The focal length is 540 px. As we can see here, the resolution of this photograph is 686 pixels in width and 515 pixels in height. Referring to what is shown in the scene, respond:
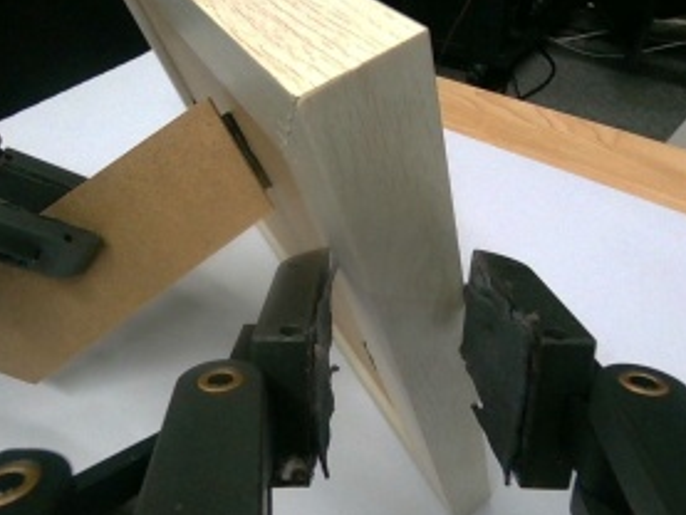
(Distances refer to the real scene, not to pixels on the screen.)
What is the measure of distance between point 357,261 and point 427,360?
46 mm

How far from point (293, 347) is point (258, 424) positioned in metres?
0.013

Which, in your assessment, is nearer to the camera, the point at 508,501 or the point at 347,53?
the point at 347,53

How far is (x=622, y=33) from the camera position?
164.8 centimetres

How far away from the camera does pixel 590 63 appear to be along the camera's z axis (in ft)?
5.588

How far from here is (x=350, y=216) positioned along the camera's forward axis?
0.280ft

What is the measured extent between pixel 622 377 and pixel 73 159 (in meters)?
0.451

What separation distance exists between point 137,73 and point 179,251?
0.392 metres

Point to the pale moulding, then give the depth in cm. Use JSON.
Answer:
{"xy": [367, 224], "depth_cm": 8.7}

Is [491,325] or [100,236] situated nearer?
[491,325]

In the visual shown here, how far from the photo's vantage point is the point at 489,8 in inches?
56.40

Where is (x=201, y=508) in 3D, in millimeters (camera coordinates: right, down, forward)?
(-13, 23, 48)

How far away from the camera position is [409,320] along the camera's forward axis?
0.357ft

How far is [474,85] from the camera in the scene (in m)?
1.595

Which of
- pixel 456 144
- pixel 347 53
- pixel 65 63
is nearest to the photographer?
pixel 347 53

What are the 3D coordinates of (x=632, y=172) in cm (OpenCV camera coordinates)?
(20.8, -6.1, 38.6)

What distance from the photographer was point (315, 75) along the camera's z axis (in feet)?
0.240

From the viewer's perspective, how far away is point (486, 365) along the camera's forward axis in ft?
0.300
